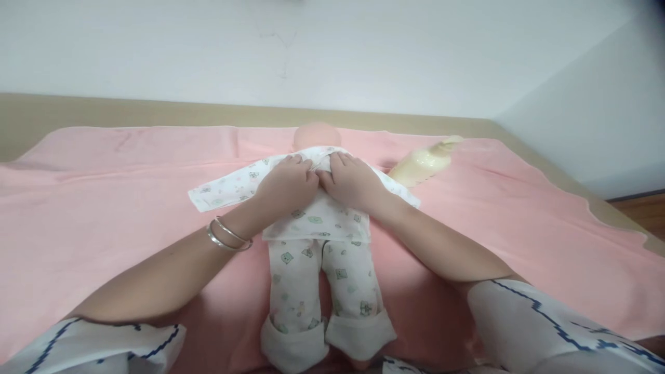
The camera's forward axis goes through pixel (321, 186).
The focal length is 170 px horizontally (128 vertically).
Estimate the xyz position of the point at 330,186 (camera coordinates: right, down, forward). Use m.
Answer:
(0.013, 0.000, 0.252)

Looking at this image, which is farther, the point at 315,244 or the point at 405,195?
the point at 405,195

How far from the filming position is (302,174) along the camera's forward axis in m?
0.227

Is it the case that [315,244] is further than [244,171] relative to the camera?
No

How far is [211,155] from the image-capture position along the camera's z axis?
1.285 ft

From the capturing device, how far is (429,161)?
0.296 m

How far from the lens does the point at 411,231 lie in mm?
235

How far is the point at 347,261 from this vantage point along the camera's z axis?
0.241 m

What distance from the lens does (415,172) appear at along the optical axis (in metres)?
0.317

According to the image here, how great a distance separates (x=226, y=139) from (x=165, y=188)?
0.662 feet

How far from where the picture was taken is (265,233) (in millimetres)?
263

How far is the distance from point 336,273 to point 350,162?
0.750 ft

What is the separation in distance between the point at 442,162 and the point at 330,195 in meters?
0.217

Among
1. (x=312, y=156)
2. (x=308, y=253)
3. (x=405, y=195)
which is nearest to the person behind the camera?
(x=308, y=253)

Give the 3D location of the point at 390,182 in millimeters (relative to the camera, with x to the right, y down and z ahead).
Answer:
(139, -11, 334)

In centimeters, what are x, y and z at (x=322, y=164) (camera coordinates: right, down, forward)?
(0.1, -5.0, 28.4)

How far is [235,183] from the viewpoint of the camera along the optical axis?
1.025 feet

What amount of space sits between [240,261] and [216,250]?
0.301ft

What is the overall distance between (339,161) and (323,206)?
0.108 metres

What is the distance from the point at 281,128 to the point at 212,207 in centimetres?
31.7

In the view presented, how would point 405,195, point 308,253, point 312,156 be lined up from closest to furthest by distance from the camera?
point 308,253 → point 312,156 → point 405,195

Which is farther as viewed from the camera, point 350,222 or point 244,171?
point 244,171

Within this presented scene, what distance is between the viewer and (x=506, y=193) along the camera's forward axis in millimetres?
426
